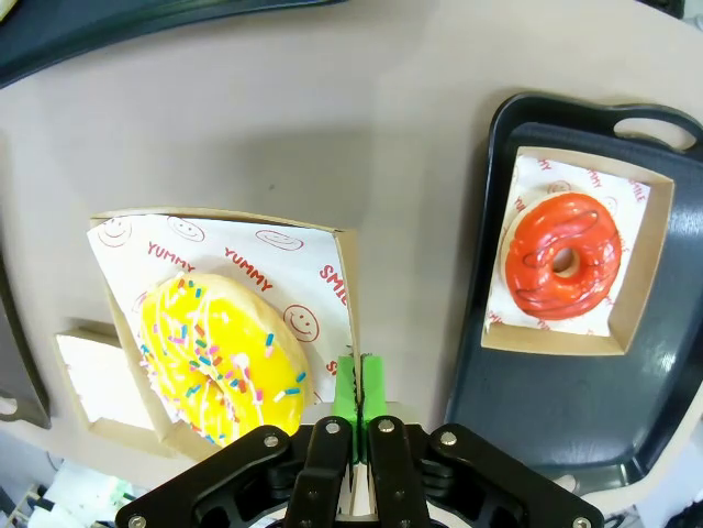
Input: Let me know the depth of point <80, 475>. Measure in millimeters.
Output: 590 millimeters
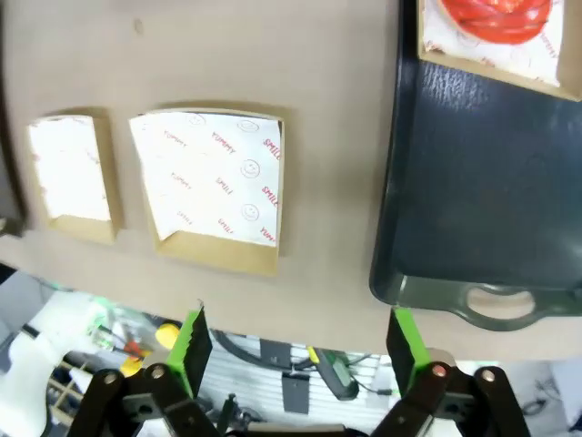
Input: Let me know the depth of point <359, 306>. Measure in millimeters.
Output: 338 millimeters
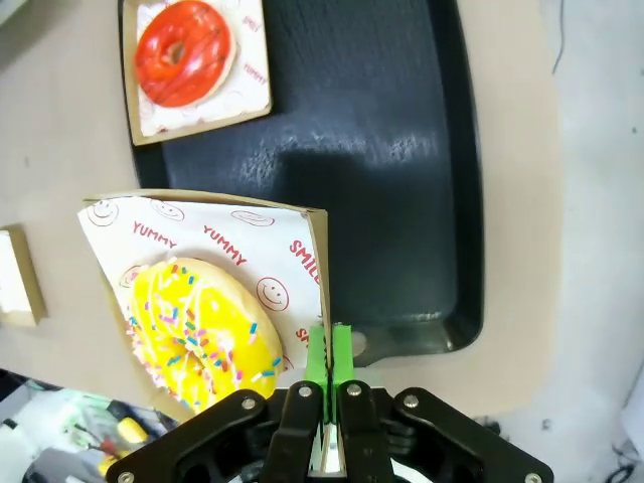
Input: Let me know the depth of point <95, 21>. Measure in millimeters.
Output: 285 millimeters
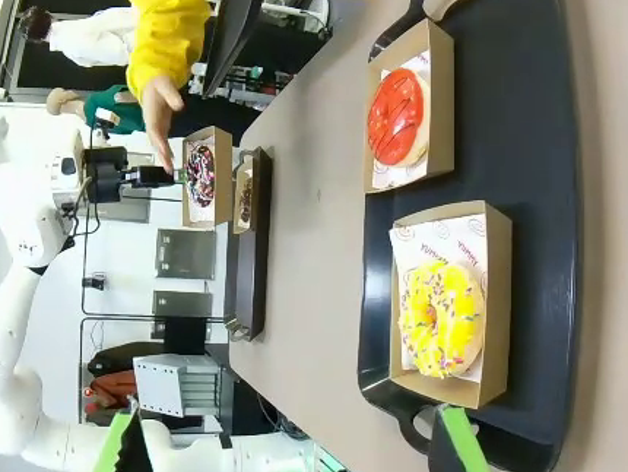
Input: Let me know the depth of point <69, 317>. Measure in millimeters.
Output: 4282 millimeters
